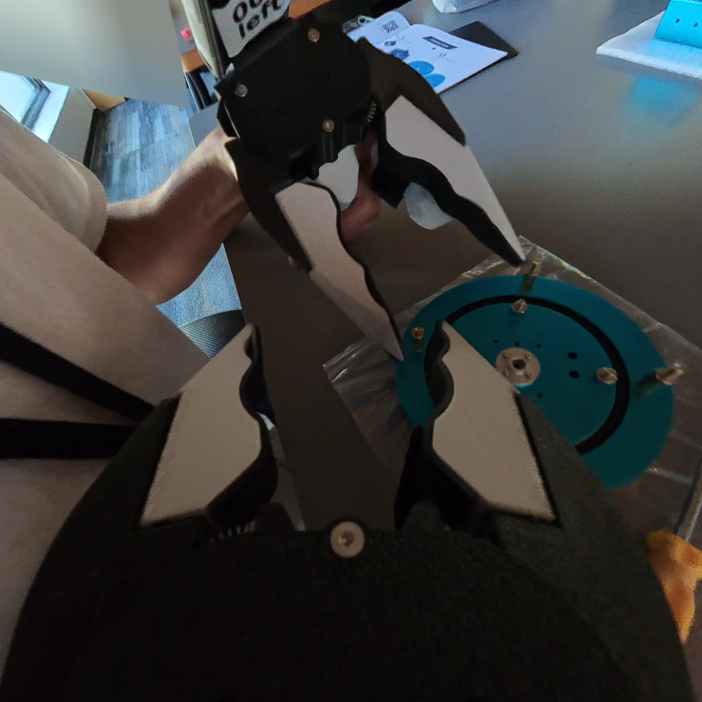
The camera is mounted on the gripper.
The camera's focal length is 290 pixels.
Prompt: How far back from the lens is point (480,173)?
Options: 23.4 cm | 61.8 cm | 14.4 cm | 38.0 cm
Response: 14.4 cm

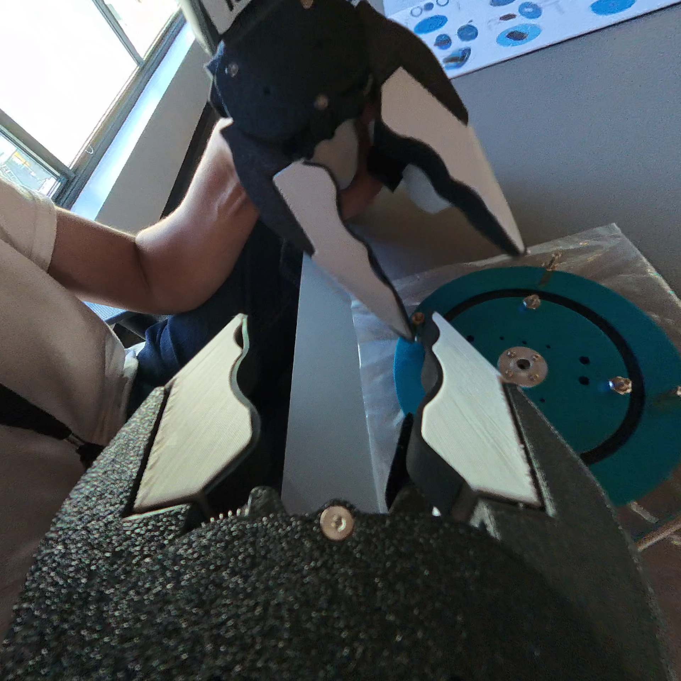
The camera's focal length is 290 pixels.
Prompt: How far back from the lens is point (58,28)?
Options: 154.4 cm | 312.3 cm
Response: 154.4 cm

